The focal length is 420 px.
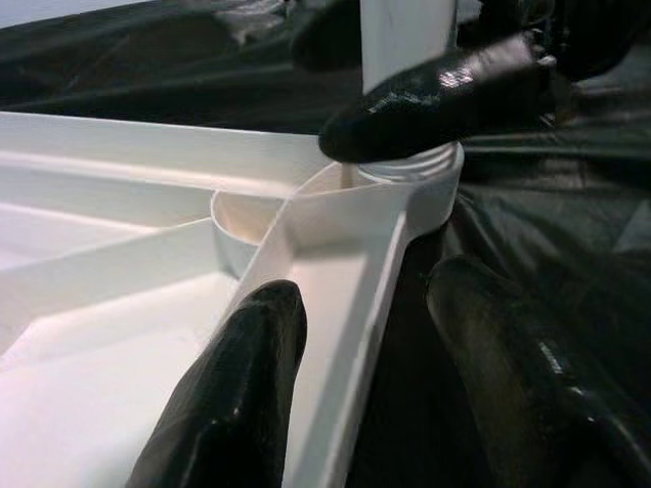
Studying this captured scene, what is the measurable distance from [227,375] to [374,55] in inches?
5.76

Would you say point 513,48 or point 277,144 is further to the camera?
point 277,144

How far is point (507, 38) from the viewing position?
0.395 ft

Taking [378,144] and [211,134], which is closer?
[378,144]

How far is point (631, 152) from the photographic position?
0.756 feet

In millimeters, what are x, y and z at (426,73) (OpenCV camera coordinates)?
(28, -47, 115)

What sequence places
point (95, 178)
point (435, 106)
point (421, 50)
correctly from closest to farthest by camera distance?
point (435, 106) → point (421, 50) → point (95, 178)

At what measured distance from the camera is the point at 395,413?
0.461ft

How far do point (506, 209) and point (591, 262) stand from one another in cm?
4.7

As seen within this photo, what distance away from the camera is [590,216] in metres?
0.20

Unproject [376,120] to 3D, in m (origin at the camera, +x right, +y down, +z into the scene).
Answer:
(0.014, -0.035, 0.119)

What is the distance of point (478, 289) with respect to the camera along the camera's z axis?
3.17 inches

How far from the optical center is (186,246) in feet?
0.67

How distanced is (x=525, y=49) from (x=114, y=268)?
0.624 ft

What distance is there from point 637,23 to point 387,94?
0.08 metres

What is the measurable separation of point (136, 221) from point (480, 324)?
0.723 ft

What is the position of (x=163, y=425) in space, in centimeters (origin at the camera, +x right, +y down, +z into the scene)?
(-2.3, 2.6, 5.9)

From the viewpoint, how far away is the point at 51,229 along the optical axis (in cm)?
24.8

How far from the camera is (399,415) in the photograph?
0.14 m

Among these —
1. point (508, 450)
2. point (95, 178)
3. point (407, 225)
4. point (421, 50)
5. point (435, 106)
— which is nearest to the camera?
point (508, 450)

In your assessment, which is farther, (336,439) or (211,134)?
(211,134)

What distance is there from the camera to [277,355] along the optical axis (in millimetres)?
72

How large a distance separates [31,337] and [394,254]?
17.2 cm
